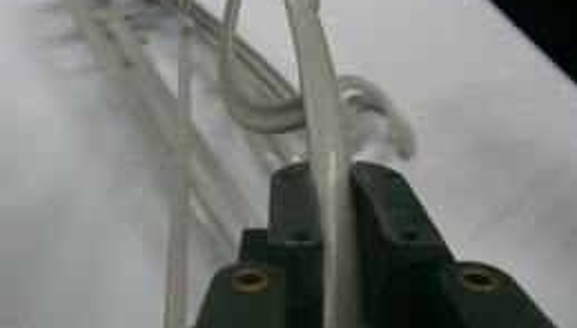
**Question:** Point column 168, row 30 — depth, in millimetres?
**Answer:** 349

**Question:** How much distance lies between point column 150, row 244 and point column 341, row 76, point to point, in millimetres?
**Answer:** 210

**Question:** What is the range offset of point column 74, row 65 behind point column 150, row 244, in millimetres?
**Answer:** 44

**Question:** What's the distance from my viewpoint to point column 341, row 76, in millimetres?
**Answer:** 390

**Question:** Of point column 32, row 65 and point column 522, row 317, which one is farther from the camera?
**Answer:** point column 32, row 65

**Question:** Depth reading at point column 495, row 134, in millimetres?
**Answer:** 442

